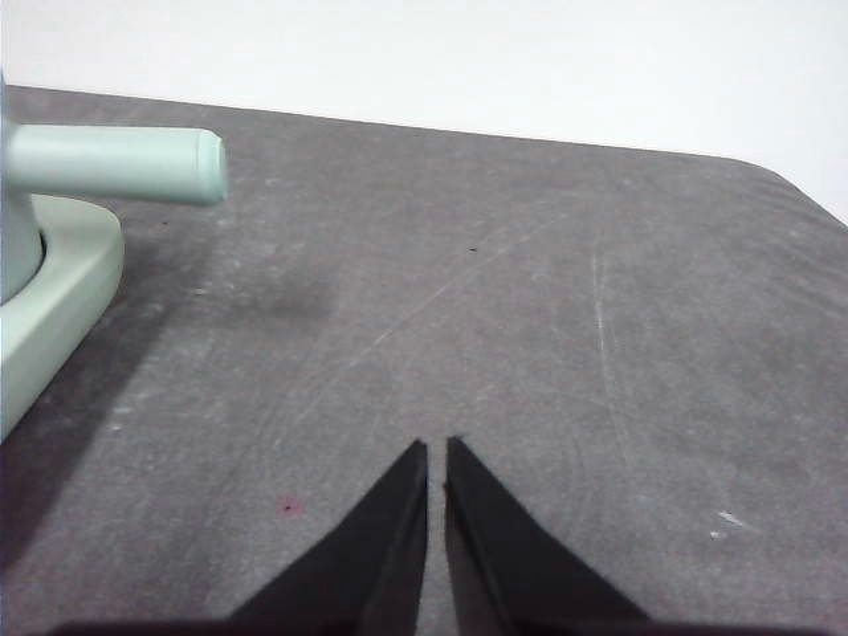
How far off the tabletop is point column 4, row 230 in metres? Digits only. 0.083
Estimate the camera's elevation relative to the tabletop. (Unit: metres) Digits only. 0.209
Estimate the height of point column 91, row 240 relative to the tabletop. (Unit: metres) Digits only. 0.055
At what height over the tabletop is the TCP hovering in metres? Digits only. 0.116
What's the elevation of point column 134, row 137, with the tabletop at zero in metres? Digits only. 0.118
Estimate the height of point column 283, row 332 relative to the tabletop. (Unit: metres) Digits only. 0.000
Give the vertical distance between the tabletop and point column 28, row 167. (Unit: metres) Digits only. 0.108
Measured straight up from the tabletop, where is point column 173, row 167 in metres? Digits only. 0.110
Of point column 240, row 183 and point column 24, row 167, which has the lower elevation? point column 240, row 183
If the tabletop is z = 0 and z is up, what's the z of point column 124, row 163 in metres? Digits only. 0.110
